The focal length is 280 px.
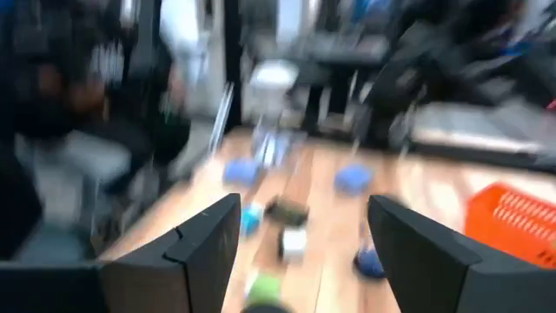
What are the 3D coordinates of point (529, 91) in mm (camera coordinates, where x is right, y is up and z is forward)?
(250, 66, 279)

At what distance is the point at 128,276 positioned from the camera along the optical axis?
4.1cm

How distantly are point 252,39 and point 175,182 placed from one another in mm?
374

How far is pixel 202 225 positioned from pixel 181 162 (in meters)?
0.541

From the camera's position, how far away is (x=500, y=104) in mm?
244

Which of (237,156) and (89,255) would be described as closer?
(89,255)

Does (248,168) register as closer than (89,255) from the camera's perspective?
No

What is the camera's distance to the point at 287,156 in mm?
621

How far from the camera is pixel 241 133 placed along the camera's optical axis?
722mm

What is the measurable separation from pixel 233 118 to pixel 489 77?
21.72 inches

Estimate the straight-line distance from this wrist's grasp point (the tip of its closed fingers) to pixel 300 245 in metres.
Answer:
0.267

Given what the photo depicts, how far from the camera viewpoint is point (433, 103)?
1.000ft

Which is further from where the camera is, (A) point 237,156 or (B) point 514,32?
(A) point 237,156

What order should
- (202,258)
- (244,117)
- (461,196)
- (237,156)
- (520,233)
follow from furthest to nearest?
(244,117)
(237,156)
(461,196)
(520,233)
(202,258)

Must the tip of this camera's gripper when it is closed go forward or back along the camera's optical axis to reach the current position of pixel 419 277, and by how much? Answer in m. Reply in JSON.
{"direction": "back", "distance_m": 0.036}

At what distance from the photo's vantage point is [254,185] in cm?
51.6

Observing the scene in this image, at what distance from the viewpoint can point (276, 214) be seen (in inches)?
17.55

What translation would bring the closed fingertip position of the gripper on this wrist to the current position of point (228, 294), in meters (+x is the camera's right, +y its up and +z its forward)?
(-0.067, -0.137, 0.212)

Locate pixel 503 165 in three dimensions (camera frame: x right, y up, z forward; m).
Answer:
(0.495, -0.016, 0.616)

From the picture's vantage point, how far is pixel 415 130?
0.739 m

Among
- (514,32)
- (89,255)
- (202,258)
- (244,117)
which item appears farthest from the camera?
(244,117)

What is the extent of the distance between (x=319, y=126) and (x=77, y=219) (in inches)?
21.07

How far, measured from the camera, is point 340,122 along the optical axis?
760mm

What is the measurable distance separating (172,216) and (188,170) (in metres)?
0.127

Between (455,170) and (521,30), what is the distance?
365 millimetres

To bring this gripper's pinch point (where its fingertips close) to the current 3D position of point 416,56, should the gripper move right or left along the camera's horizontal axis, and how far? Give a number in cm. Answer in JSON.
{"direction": "right", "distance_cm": 13.5}

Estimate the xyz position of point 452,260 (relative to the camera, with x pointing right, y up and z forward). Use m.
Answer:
(0.038, -0.022, 0.062)
